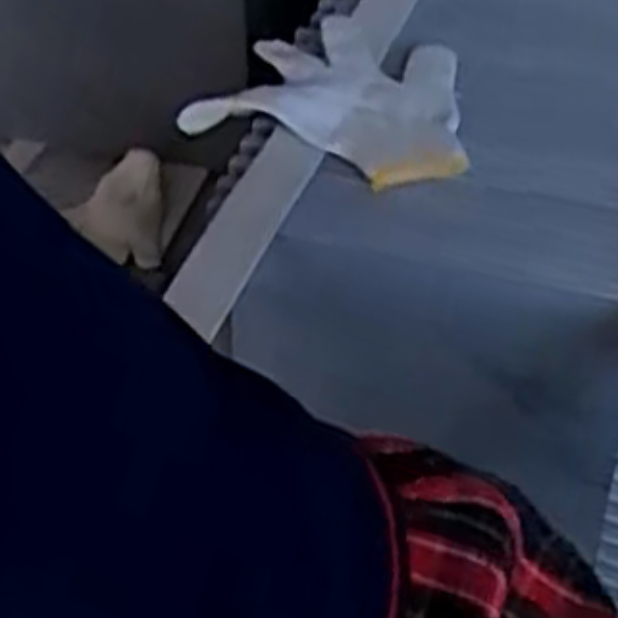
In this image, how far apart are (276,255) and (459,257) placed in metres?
0.12

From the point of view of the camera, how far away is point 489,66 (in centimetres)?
93.8

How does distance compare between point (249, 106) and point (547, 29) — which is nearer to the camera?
point (249, 106)

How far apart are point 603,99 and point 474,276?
25.7 centimetres

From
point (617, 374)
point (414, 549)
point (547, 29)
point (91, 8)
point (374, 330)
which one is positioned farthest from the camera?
point (91, 8)

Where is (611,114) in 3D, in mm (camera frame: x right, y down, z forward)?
(215, -138, 877)

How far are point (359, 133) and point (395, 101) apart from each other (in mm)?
39

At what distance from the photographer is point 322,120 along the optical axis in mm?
800

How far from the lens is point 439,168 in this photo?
2.420 feet

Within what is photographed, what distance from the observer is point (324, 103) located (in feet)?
2.65

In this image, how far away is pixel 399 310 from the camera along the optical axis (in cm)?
74.7

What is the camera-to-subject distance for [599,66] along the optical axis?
2.836ft

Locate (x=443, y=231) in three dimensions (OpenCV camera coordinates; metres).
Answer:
(0.078, -0.044, 0.713)

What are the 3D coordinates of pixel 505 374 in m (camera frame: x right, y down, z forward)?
(0.118, 0.039, 0.742)

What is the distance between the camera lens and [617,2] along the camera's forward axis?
83.5 centimetres

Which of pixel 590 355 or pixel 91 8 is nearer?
pixel 590 355

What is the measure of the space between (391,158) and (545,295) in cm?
13.6

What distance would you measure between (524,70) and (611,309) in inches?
11.56

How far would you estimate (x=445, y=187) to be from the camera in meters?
0.73

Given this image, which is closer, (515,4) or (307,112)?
(307,112)

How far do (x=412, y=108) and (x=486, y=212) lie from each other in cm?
12.8

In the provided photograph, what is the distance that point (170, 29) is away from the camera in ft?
4.28

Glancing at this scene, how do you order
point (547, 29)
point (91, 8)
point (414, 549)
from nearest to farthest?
point (414, 549) < point (547, 29) < point (91, 8)
